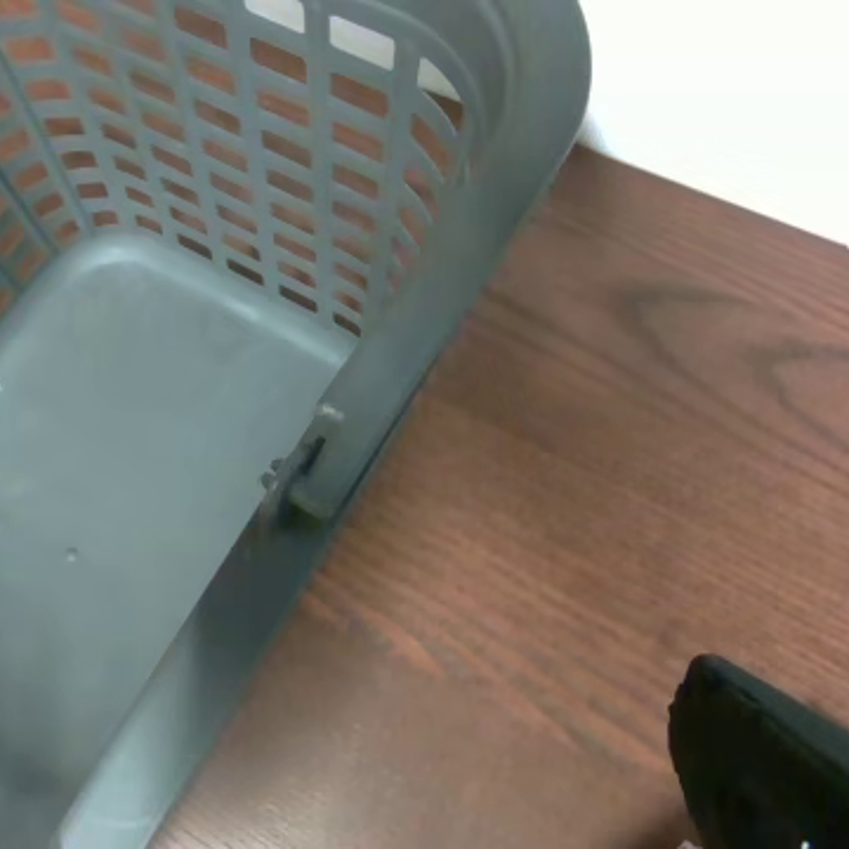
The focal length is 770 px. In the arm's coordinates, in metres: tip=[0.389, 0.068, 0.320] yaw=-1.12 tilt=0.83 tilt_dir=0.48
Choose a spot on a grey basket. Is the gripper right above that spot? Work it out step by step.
Grey basket: at (43, 307)
Spot straight below the gripper: (345, 716)
Offset right in the picture ≈ -0.182 m
Offset up in the picture ≈ 0.229 m
Picture right, in the arm's axes = (cos(yaw), sin(yaw)) = (cos(-1.12), sin(-1.12)) = (0.436, -0.900)
Picture up, in the arm's axes = (-sin(yaw), cos(yaw)) = (0.900, 0.436)
Move = offset right × picture right + offset up × picture up = -0.182 × (0.436, -0.900) + 0.229 × (0.900, 0.436) = (0.127, 0.264) m
Target = tip + move = (0.389, 0.068) + (0.127, 0.264) = (0.516, 0.332) m
Length of the move = √(0.127² + 0.264²) = 0.293 m
Lined up (within 0.02 m)? 0.293 ≥ 0.02, so no
